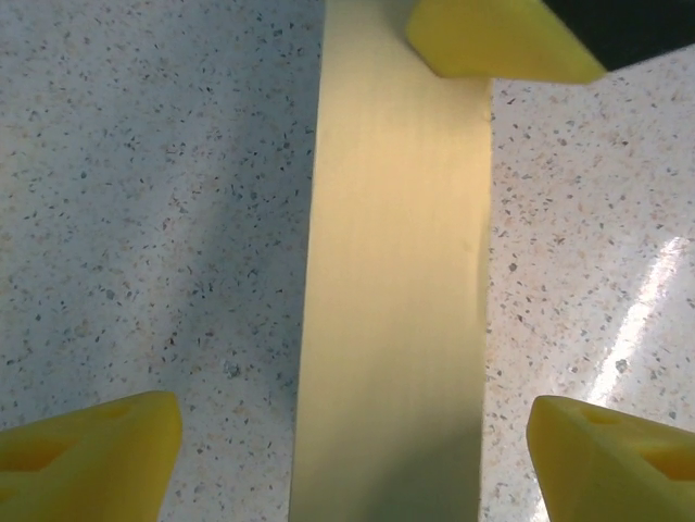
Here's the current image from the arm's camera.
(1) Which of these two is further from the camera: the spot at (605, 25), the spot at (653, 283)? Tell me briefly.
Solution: The more distant is the spot at (653, 283).
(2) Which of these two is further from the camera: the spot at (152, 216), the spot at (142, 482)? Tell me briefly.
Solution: The more distant is the spot at (152, 216).
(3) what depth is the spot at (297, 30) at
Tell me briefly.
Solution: 21.0 centimeters or so.
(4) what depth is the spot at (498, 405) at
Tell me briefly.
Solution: 18.6 centimeters, roughly.
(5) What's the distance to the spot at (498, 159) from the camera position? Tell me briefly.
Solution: The depth is 19.6 centimeters.
